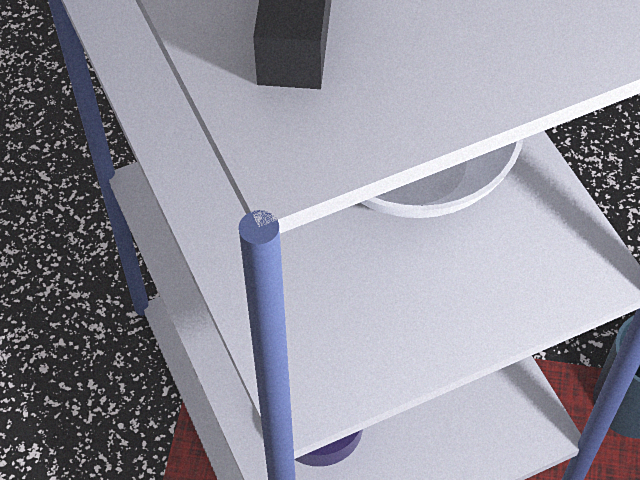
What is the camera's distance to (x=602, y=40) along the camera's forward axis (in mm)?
443

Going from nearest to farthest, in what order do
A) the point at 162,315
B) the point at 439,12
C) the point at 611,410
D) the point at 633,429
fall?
the point at 439,12 < the point at 611,410 < the point at 633,429 < the point at 162,315

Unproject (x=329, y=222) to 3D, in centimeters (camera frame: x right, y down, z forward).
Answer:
(0.5, -0.9, 64.1)

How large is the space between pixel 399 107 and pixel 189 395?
641 mm

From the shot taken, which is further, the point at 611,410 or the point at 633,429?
the point at 633,429

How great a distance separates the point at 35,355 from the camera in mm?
1060

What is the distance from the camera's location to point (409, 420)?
79.6 centimetres

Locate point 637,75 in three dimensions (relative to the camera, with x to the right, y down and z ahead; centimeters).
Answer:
(11.5, -5.9, 43.4)

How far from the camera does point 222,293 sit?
0.618 metres

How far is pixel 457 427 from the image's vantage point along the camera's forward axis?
79.3 centimetres

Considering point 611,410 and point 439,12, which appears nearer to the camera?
point 439,12

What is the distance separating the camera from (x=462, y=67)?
0.437 meters

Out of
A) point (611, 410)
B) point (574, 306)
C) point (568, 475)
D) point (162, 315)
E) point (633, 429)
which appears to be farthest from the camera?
point (162, 315)

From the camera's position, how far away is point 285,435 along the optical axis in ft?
1.749

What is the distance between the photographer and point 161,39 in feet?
1.459

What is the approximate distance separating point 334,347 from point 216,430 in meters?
0.432

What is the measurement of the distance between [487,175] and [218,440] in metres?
0.454

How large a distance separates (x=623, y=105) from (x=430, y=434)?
544 millimetres

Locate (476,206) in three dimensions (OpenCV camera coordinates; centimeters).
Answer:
(8.4, -1.8, 64.5)

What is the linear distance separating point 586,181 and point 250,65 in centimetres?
77.2

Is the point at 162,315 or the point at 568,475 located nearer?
the point at 568,475

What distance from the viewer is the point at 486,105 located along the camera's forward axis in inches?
16.81

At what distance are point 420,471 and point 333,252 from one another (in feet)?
0.697
